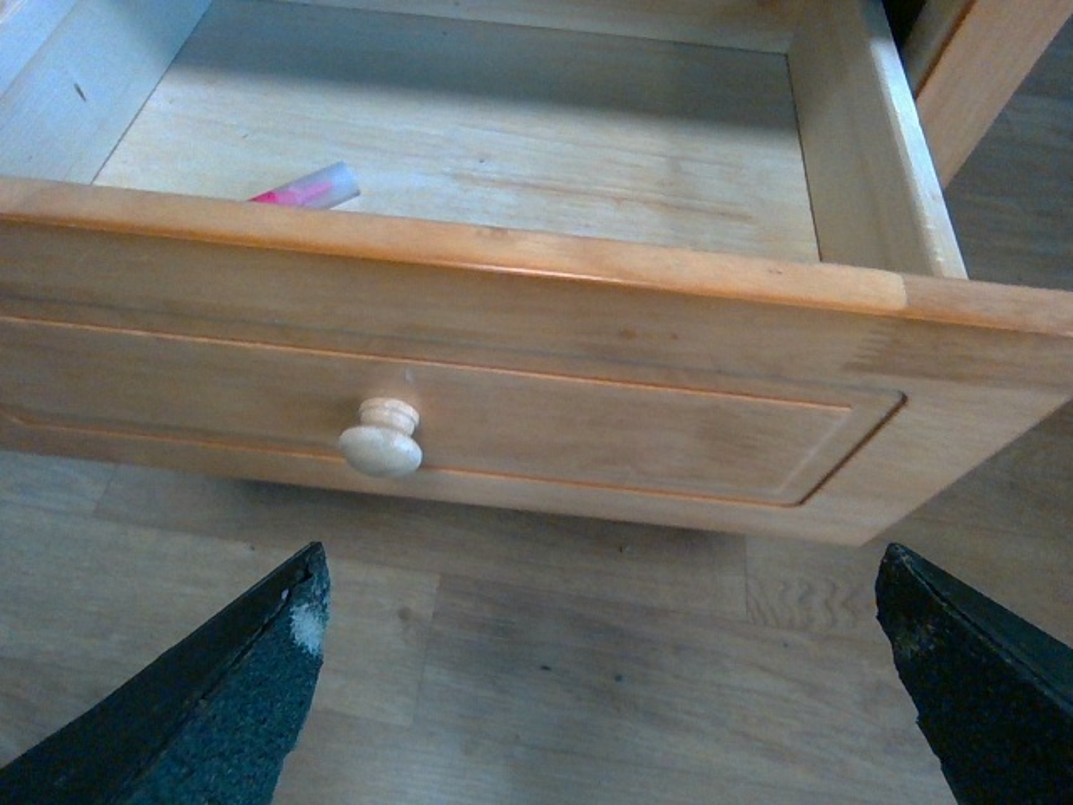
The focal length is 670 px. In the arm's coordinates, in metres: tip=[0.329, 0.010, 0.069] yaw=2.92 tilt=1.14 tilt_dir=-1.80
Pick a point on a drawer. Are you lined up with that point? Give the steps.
Drawer: pixel (503, 420)
Going straight down, the gripper lands: below the picture
Gap right in the picture ≈ -0.017 m
Gap up in the picture ≈ 0.075 m
Picture right, in the arm's axes = (cos(yaw), sin(yaw)) = (cos(2.92), sin(2.92)) = (-0.976, 0.220)
Picture up, in the arm's axes = (-sin(yaw), cos(yaw)) = (-0.220, -0.976)
Move = gap right * picture right + gap up * picture up = -0.017 * (-0.976, 0.220) + 0.075 * (-0.220, -0.976) = (0.000, -0.077) m
Target = tip + move = (0.329, 0.010) + (0.000, -0.077) = (0.329, -0.067) m
Length of the move = sqrt(0.000^2 + (-0.077)^2) = 0.077 m
Lined up (within 0.02 m)? 0.077 >= 0.02, so no
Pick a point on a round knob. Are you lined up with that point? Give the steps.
Round knob: pixel (381, 440)
Going straight down, the gripper lands: below the picture
Gap right in the picture ≈ -0.051 m
Gap up in the picture ≈ 0.063 m
Picture right, in the arm's axes = (cos(yaw), sin(yaw)) = (cos(2.92), sin(2.92)) = (-0.976, 0.220)
Picture up, in the arm's axes = (-sin(yaw), cos(yaw)) = (-0.220, -0.976)
Move = gap right * picture right + gap up * picture up = -0.051 * (-0.976, 0.220) + 0.063 * (-0.220, -0.976) = (0.036, -0.073) m
Target = tip + move = (0.329, 0.010) + (0.036, -0.073) = (0.365, -0.063) m
Length of the move = sqrt(0.036^2 + (-0.073)^2) = 0.081 m
Lined up (within 0.02 m)? 0.081 >= 0.02, so no
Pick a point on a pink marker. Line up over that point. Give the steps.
Pink marker: pixel (300, 190)
Going straight down, the gripper lands: below the picture
Gap right in the picture ≈ -0.110 m
Gap up in the picture ≈ 0.202 m
Picture right, in the arm's axes = (cos(yaw), sin(yaw)) = (cos(2.92), sin(2.92)) = (-0.976, 0.220)
Picture up, in the arm's axes = (-sin(yaw), cos(yaw)) = (-0.220, -0.976)
Move = gap right * picture right + gap up * picture up = -0.110 * (-0.976, 0.220) + 0.202 * (-0.220, -0.976) = (0.063, -0.221) m
Target = tip + move = (0.329, 0.010) + (0.063, -0.221) = (0.392, -0.211) m
Length of the move = sqrt(0.063^2 + (-0.221)^2) = 0.230 m
Lined up before the move (within 0.02 m)? 0.230 >= 0.02, so no
